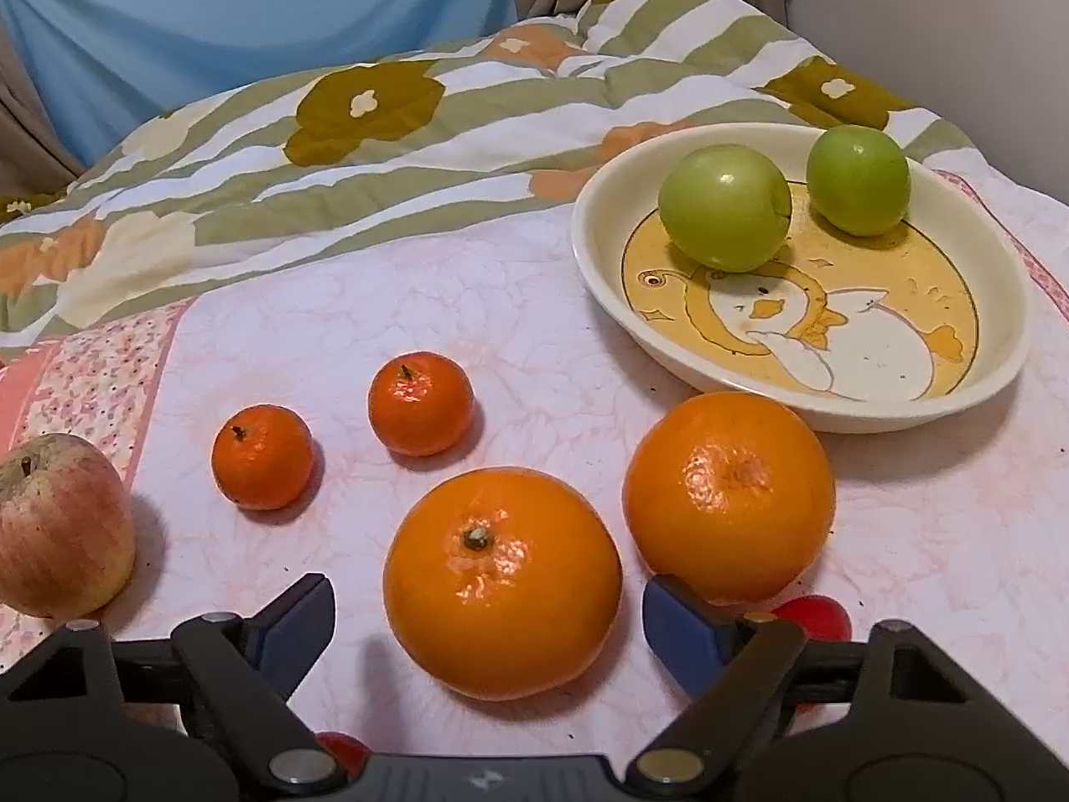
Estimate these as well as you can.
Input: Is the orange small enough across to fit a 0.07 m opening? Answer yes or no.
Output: yes
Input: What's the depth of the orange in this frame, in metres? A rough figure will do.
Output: 0.12 m
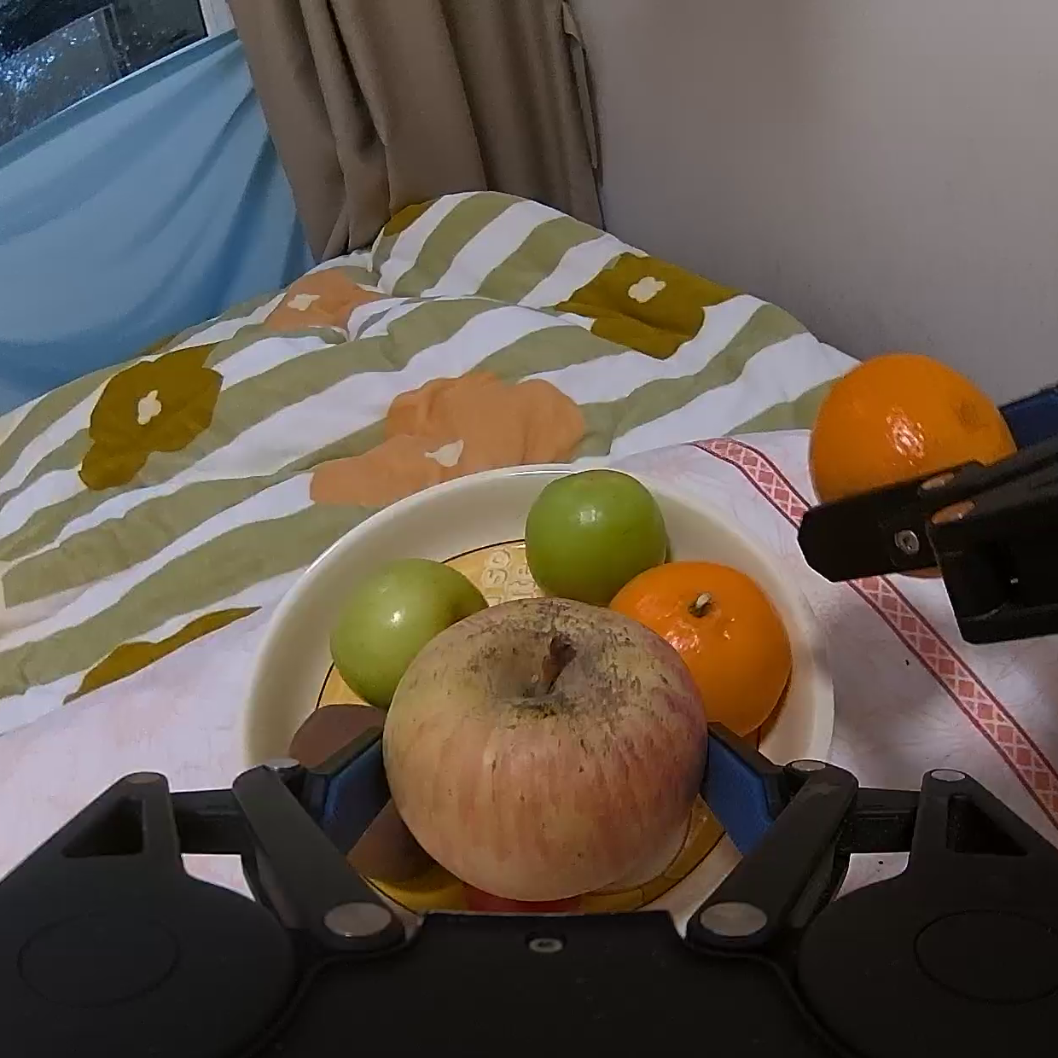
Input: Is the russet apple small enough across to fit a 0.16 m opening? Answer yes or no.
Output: yes
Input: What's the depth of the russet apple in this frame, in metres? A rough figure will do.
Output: 0.11 m
